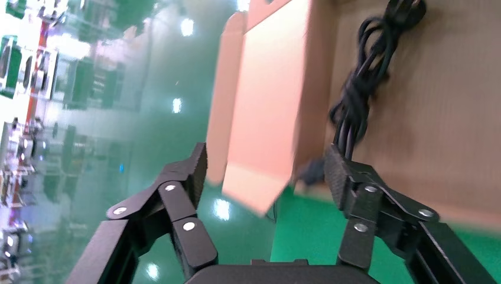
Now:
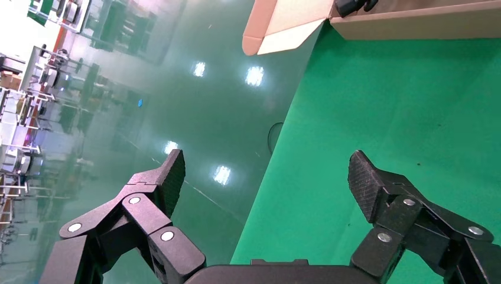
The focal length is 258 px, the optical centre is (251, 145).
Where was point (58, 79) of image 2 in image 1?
[35, 149]
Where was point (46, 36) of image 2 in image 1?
[16, 110]
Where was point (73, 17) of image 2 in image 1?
[41, 84]
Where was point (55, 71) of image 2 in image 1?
[31, 142]
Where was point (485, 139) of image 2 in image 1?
out of view
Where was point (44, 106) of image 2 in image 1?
[25, 179]
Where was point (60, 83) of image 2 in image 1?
[38, 152]
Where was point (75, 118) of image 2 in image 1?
[59, 184]
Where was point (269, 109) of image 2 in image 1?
hidden
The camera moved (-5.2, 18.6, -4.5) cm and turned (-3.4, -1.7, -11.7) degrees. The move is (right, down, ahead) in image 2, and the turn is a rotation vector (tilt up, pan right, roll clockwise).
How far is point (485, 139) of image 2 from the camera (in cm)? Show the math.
Match in image 1: out of view, so can't triangulate
Depth ≈ 23.2 cm
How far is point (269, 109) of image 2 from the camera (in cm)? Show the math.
Match in image 1: hidden, so can't triangulate
Depth ≈ 115.4 cm
